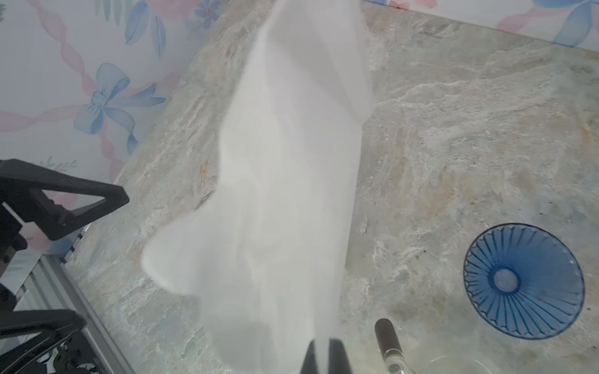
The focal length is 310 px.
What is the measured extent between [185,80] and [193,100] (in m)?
0.060

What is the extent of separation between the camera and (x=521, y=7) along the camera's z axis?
367mm

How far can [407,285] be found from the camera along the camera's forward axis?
0.376 metres

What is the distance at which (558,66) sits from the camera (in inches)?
14.28

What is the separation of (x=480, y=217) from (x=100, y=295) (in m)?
0.656

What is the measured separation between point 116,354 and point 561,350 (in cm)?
64.0

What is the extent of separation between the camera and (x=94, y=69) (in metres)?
0.629

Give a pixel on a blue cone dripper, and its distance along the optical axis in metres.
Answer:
(522, 280), 0.289 metres

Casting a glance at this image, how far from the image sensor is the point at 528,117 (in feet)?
1.194

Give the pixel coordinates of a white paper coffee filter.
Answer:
(291, 194)

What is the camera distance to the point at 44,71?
1.891 ft

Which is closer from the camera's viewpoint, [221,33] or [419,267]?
[419,267]

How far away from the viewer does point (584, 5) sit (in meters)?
0.320

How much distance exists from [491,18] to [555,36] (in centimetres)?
8.4

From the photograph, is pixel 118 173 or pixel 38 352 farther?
pixel 118 173

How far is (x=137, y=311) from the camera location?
0.554 metres

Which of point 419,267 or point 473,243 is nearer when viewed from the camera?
point 473,243

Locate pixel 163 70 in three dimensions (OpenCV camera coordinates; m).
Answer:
(-0.308, -0.250, 0.726)

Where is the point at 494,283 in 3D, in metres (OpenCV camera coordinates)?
(0.201, 0.093, 0.299)
